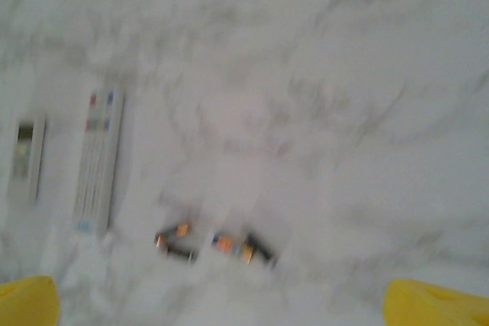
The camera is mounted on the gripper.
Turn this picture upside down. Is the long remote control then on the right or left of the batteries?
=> right
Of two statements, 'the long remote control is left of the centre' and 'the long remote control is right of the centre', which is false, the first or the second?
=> the second
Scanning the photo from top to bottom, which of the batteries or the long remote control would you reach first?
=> the long remote control
